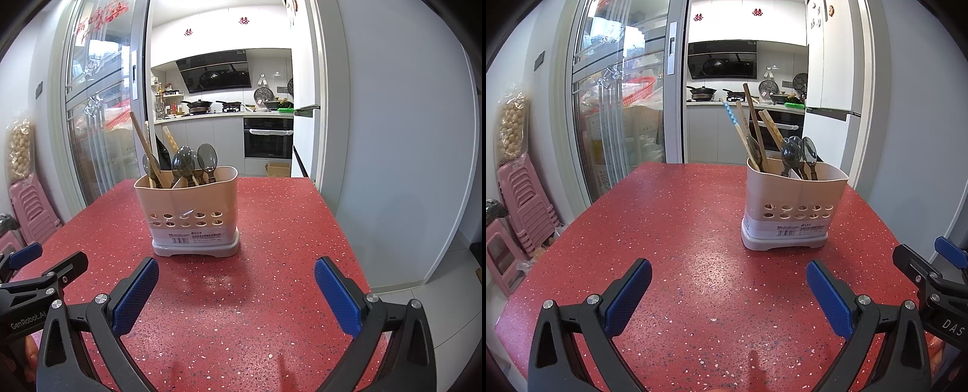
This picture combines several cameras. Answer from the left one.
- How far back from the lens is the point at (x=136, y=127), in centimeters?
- 25.2 cm
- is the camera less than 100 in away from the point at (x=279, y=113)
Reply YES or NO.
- YES
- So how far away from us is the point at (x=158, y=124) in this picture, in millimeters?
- 2059 mm
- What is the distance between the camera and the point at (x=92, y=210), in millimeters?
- 482 mm
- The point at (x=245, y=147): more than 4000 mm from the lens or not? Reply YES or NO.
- NO
